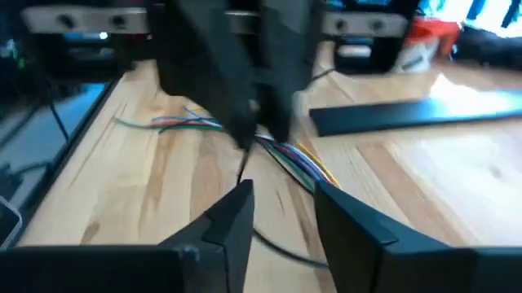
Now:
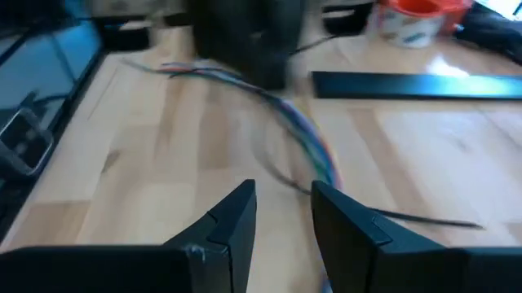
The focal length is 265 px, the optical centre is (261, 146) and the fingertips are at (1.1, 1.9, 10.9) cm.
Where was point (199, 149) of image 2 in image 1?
[191, 209]
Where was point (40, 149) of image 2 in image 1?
[9, 227]
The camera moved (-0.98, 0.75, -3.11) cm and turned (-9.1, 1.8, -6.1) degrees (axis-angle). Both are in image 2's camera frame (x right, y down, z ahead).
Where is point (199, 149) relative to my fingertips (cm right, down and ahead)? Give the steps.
Same point in image 1: (191, 209)
Lens distortion: small
Corrected for the turn = (191, 209) rotated by (9.1, -1.8, 6.1) degrees = (180, 158)
Parallax in x = 180 - 199 = -19 px
Pixels from centre = 180 - 261 = -81 px
Depth = (focal length * move right - pixels from centre * move ahead) / parallax = (265 * (-0.98) - (-81) * (-3.11)) / (-19) = (-259.7 - 251.91) / (-19) = -511.61 / (-19) = 26.9 cm
Right of the camera = (x - centre x) * depth / focal length = (199 - 261) * 26.9 / 265 = -6.3 cm
Down from the camera = (y - centre y) * depth / focal length = (149 - 146) * 26.9 / 265 = 0.3 cm
From the fingertips = (right, down, depth) - fingertips = (-6.3, 0.3, 26.9) - (1.1, 1.9, 10.9) = (-7.4, -1.6, 16.0) cm
If I closed now, would that point be between the fingertips? no
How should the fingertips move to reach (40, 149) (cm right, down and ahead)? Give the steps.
Same point in image 1: (9, 227)
Lens distortion: small
Corrected for the turn = (9, 227) rotated by (9.1, -1.8, 6.1) degrees = (-5, 157)
Parallax in x = -5 - 40 = -45 px
Pixels from centre = -5 - 261 = -266 px
Depth = (focal length * move right - pixels from centre * move ahead) / parallax = (265 * (-0.98) - (-266) * (-3.11)) / (-45) = (-259.7 - 827.26) / (-45) = -1086.96 / (-45) = 24.2 cm
Right of the camera ≈ -20.4 cm
Down from the camera ≈ 0.3 cm
From the fingertips = (right, down, depth) - fingertips = (-20.4, 0.3, 24.2) - (1.1, 1.9, 10.9) = (-21.5, -1.6, 13.3) cm
If I closed now, would that point be between the fingertips? no
